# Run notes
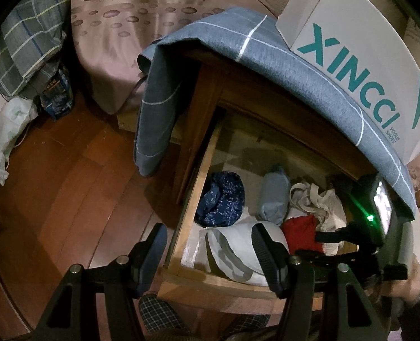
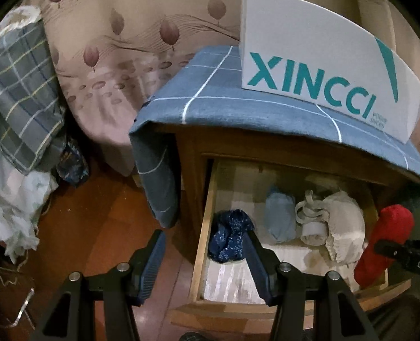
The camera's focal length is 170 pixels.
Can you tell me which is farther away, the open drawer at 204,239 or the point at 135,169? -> point at 135,169
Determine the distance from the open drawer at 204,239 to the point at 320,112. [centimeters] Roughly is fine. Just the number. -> 21
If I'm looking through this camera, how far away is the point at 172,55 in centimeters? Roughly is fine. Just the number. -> 43
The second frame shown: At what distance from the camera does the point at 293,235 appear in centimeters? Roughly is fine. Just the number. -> 26
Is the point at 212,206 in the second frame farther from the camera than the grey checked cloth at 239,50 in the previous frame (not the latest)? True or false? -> true
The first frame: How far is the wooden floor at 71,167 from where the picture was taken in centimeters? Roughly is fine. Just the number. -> 46
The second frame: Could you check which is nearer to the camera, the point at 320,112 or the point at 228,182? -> point at 320,112
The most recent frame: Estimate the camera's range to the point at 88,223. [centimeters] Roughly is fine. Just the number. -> 56
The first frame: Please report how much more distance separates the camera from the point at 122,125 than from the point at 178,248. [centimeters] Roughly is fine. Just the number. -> 39
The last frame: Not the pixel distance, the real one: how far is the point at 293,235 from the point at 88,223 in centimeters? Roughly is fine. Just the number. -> 71
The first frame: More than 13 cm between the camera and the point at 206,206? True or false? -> true
